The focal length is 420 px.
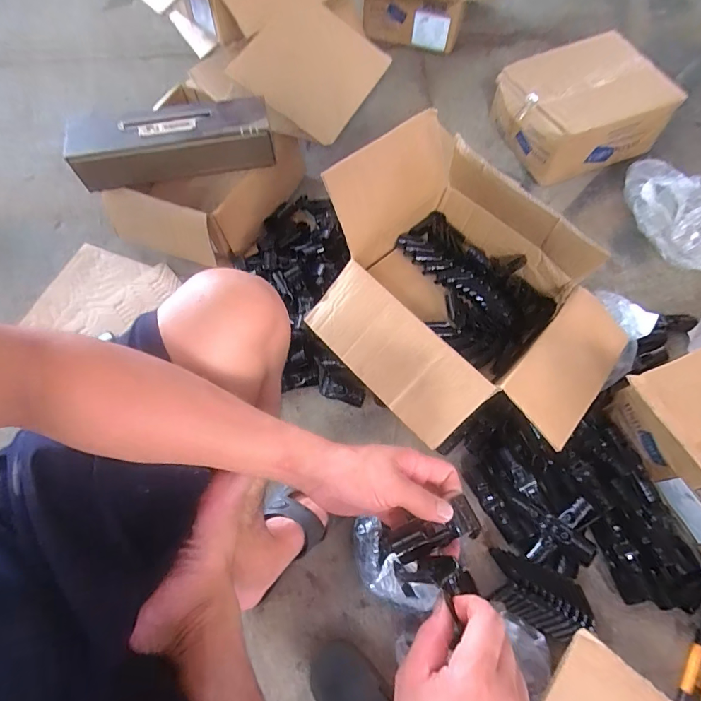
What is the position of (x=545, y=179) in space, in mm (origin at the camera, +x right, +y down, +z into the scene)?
(478, -421, 1026)

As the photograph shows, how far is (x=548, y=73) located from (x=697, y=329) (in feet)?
2.30

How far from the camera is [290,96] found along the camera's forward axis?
1.00 m

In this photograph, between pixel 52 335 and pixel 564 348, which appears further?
pixel 564 348

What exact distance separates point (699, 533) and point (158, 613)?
76.5 cm

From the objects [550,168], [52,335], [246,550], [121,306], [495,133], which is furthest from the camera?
[495,133]

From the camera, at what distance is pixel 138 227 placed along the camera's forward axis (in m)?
0.93

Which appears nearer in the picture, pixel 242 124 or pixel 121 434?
pixel 121 434

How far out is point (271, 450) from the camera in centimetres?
36.4

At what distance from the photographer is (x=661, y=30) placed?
1.42 m

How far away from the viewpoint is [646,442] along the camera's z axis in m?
0.68

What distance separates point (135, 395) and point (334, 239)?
600 mm

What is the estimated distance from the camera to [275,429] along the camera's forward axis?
1.210 ft

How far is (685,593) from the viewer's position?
0.64 metres

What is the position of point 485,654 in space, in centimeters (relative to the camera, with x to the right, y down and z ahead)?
(8.9, 19.9, 27.3)

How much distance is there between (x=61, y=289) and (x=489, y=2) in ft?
4.56

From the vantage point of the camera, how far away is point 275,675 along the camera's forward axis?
62.3 cm

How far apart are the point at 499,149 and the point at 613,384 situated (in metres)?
0.69

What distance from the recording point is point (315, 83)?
97.1 cm

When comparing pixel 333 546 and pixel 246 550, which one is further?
pixel 333 546

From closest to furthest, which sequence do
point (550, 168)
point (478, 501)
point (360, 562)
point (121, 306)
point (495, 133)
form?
point (360, 562)
point (478, 501)
point (121, 306)
point (550, 168)
point (495, 133)

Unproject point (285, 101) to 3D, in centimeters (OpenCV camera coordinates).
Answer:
(-15.8, -60.3, 101.2)

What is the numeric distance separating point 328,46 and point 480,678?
1144mm
